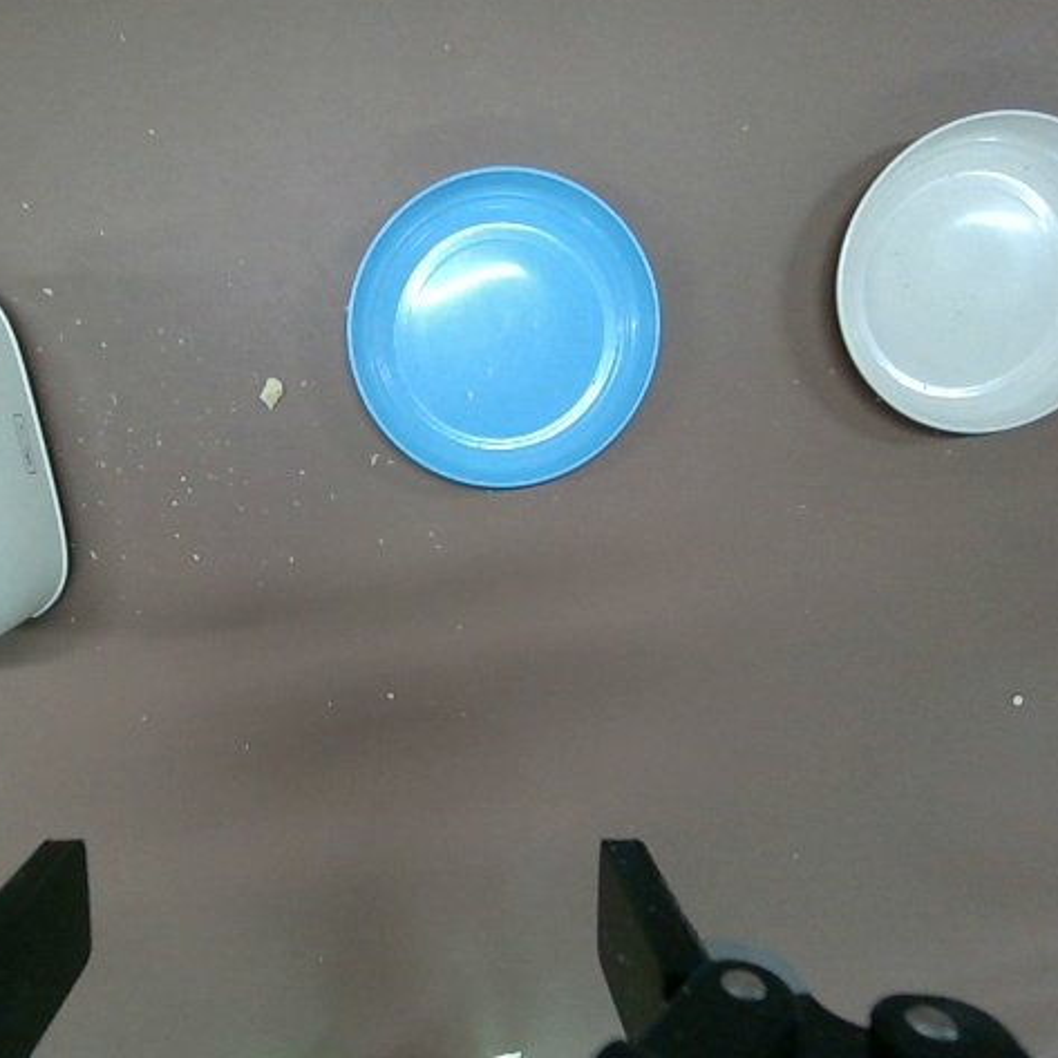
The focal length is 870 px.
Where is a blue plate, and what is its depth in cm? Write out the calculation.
Pixel: (506, 325)
Opposite edges: (503, 168), (503, 486)
Apparent size = 486 − 168 = 318 px
Actual size ≈ 19.9 cm
Distance = focal length × actual size / apparent size = 870 × 19.9 / 318 = 54.4 cm
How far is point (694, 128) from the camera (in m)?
0.55
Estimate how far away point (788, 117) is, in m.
0.55
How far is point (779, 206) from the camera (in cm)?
55.9
